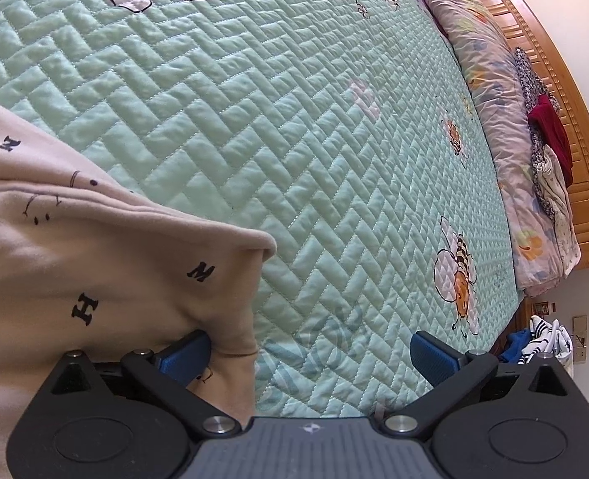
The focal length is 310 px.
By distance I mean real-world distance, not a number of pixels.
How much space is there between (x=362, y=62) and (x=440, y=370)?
331mm

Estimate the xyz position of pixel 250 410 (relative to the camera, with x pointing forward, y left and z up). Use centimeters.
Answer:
(13.6, 2.3, -8.3)

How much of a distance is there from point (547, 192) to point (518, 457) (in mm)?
993

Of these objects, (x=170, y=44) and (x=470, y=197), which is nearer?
(x=170, y=44)

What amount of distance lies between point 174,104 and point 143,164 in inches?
1.61

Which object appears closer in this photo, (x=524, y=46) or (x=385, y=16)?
(x=385, y=16)

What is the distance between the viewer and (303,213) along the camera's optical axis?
19.5 cm

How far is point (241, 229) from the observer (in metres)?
0.123

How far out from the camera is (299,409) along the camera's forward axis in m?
0.165

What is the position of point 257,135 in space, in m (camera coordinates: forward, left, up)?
(0.181, 0.023, 0.063)

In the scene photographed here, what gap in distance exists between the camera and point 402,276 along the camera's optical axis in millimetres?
263

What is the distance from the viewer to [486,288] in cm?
46.4

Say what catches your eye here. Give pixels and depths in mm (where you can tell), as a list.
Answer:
- wooden headboard (577, 138)
- cream garment (99, 272): 92 mm
- mint quilted bedspread (307, 138): 212 mm
- flowered duvet (486, 98): 796 mm

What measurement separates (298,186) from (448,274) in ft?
0.789

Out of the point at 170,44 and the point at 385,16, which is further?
the point at 385,16

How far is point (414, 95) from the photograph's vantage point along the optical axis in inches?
15.86

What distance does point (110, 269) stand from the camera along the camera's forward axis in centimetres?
9.4

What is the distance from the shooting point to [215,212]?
152 mm
